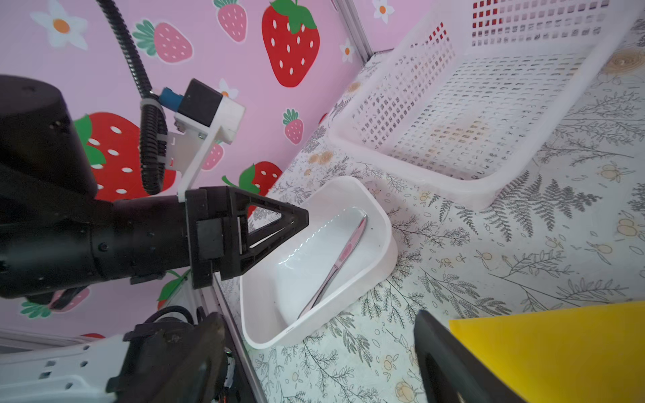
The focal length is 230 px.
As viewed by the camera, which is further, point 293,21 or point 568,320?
point 293,21

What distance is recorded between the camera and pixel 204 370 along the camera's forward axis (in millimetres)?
81

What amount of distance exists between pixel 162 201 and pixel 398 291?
272 mm

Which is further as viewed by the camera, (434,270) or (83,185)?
(434,270)

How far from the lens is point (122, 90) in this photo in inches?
16.87

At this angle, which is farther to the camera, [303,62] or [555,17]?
[303,62]

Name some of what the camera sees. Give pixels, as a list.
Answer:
- tray (382, 223)

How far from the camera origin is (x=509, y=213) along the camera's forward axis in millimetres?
263

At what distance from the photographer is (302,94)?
647 millimetres

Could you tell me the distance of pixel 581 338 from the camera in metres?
0.186

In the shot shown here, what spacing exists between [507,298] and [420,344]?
0.205 meters

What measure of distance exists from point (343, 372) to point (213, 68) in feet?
1.915

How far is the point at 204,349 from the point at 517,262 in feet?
0.962

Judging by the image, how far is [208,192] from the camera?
160mm

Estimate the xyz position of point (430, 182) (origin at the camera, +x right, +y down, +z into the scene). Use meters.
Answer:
(0.109, -0.013, 0.222)

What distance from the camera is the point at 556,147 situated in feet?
0.891

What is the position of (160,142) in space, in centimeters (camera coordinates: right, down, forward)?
(-12.4, -3.9, 17.8)

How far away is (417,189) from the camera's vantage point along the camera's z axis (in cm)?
35.0
